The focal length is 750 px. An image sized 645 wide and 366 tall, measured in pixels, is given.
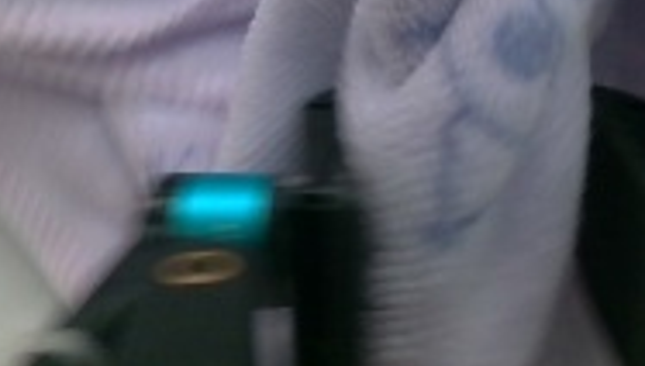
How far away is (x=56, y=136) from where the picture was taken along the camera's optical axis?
0.127 metres

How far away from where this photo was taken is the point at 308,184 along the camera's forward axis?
0.263 ft

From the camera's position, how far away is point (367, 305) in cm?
8.4

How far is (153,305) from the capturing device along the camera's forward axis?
0.067m

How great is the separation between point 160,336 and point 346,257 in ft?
0.070

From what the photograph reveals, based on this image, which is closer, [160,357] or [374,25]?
[160,357]

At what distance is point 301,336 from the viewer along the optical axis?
0.081 meters

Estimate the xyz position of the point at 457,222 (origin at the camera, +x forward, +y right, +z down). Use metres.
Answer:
(0.081, 0.015, 0.004)

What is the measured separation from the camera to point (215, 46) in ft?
0.450

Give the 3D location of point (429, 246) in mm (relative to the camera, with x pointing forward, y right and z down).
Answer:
(82, 12, 7)

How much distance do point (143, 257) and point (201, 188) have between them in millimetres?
11

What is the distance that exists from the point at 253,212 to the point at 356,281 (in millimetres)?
13

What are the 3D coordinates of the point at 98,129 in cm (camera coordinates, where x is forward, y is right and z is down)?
(13.0, -3.7, -0.9)

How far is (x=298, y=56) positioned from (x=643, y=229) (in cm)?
4.6

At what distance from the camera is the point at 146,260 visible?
0.074m

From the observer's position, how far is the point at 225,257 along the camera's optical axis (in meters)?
0.074

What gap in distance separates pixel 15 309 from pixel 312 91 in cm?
6.5

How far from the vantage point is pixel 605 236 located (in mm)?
86
